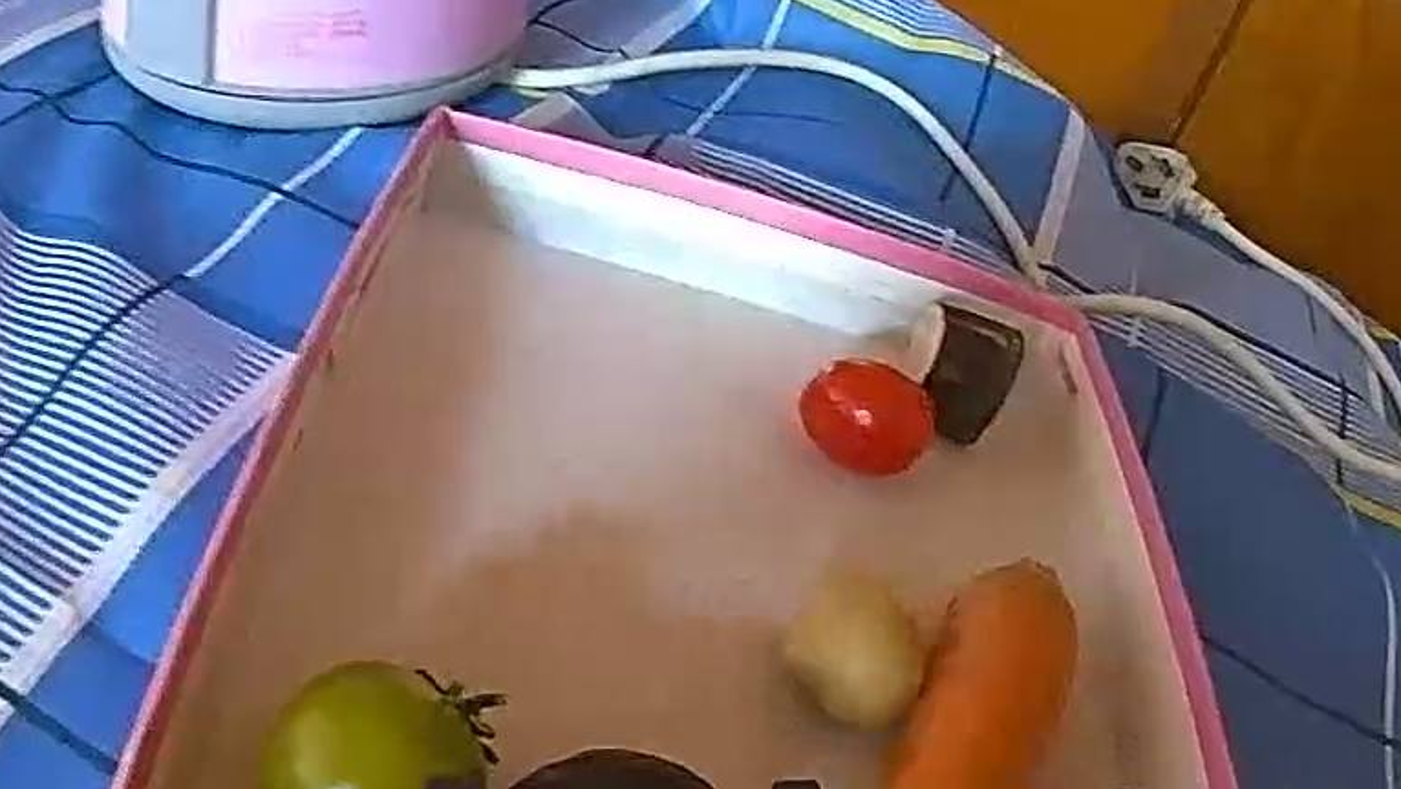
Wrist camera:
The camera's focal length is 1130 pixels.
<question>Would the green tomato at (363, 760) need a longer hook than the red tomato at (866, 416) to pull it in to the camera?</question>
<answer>no</answer>
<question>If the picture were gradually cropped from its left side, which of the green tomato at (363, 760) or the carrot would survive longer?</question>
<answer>the carrot</answer>
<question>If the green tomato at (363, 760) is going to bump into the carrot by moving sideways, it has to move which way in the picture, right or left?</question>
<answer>right</answer>
